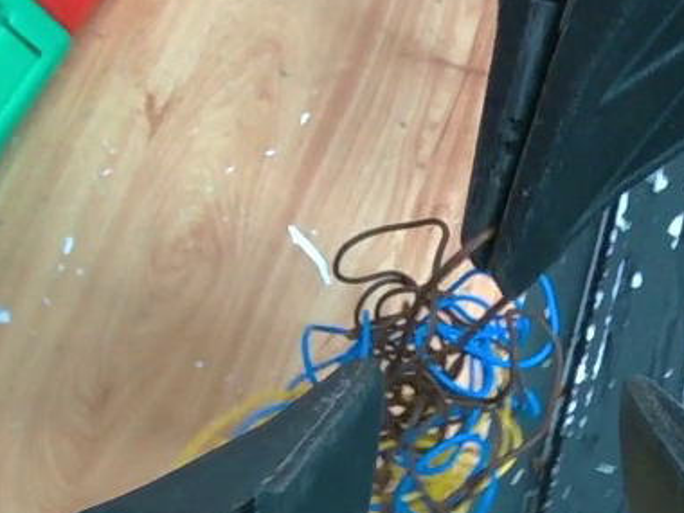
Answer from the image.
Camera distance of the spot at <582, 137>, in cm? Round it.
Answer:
approximately 12 cm
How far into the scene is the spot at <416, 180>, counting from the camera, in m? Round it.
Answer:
approximately 0.41 m
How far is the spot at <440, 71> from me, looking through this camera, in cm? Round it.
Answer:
approximately 43 cm
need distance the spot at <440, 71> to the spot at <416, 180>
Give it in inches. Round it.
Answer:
approximately 3 in
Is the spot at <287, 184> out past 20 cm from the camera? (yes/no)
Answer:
yes
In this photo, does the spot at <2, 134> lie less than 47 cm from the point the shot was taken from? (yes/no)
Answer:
yes
